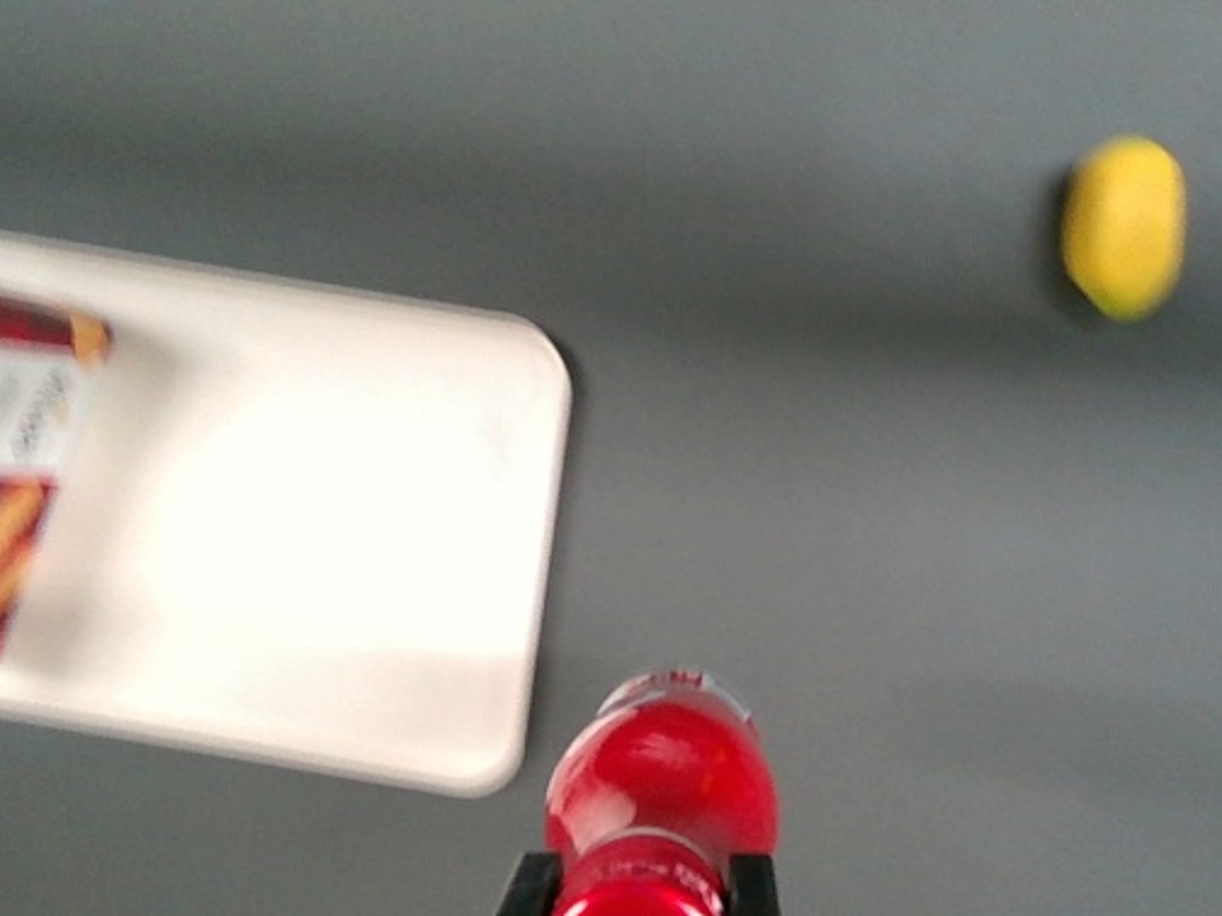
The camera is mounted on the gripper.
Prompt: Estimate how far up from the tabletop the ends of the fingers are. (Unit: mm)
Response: The drop is 366 mm.

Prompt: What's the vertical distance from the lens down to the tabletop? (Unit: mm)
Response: The camera is at 514 mm.

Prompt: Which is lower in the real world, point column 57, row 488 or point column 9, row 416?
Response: Point column 57, row 488 is lower.

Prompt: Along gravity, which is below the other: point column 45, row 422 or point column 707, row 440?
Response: Point column 707, row 440 is lower.

